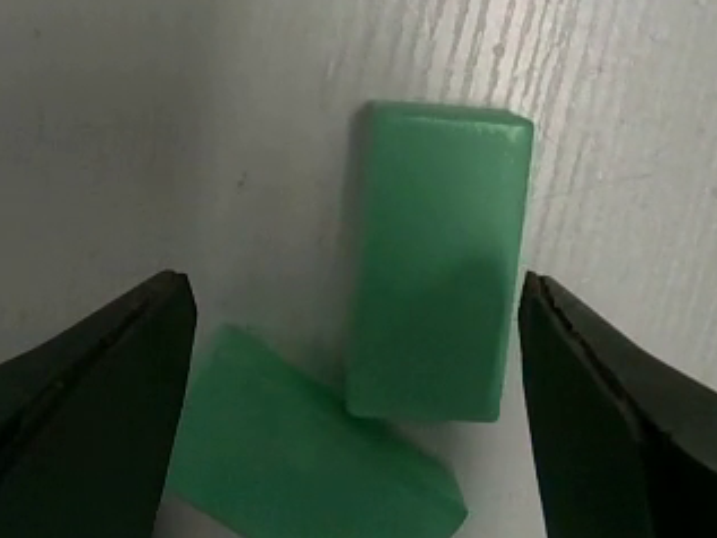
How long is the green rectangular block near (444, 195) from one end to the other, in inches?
2.3 inches.

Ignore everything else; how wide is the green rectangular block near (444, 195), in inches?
1.1 inches.

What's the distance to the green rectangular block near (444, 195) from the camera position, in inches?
6.3 inches.

